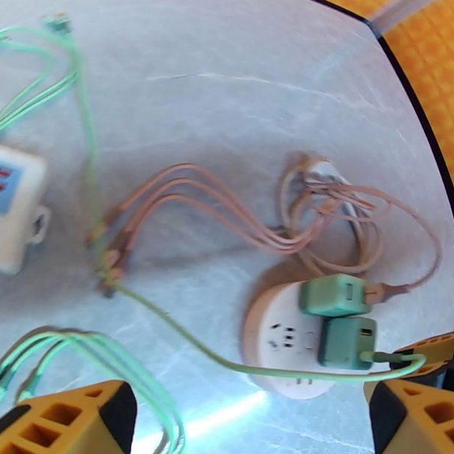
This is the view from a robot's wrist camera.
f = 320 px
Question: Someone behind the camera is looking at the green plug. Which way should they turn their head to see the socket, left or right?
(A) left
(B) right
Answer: A

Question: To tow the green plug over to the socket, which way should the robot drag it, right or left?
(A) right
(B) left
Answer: B

